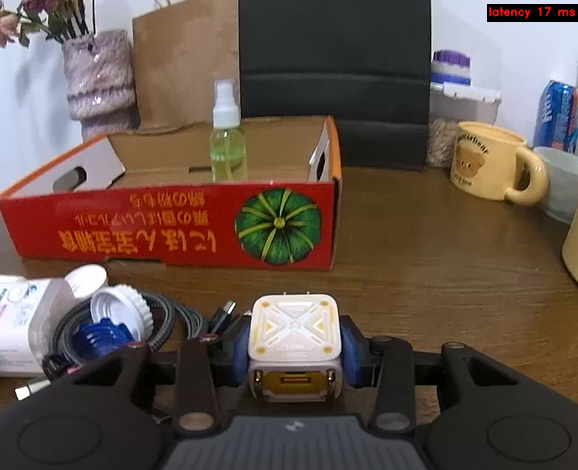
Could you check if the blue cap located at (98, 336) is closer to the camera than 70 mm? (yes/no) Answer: no
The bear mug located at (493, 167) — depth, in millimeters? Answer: 330
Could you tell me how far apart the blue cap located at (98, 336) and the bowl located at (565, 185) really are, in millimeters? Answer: 440
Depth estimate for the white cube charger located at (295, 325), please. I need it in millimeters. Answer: 120
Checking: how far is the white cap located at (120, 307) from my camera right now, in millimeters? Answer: 164
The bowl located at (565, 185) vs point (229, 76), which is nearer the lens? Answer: bowl located at (565, 185)
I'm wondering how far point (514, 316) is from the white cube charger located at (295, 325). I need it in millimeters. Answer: 168
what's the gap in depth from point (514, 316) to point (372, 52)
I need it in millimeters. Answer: 182
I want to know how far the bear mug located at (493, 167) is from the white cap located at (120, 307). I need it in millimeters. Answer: 387
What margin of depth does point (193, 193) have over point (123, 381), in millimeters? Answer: 149
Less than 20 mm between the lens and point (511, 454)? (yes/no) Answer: no
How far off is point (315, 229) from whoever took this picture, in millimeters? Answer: 224
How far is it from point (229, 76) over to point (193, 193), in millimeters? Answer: 323
